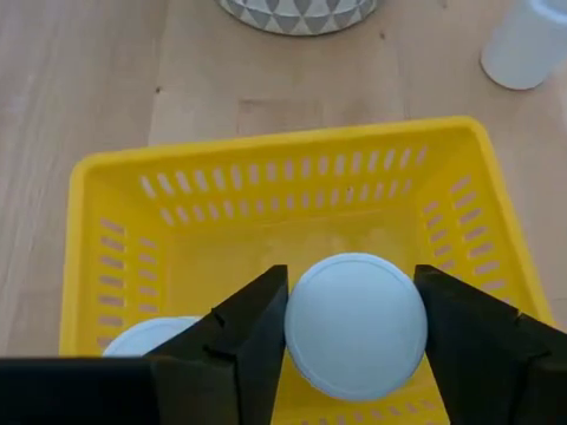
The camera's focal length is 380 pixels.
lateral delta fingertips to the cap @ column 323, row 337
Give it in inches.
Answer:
0.3 in to the left.
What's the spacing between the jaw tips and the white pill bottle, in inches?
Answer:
0.7 in.
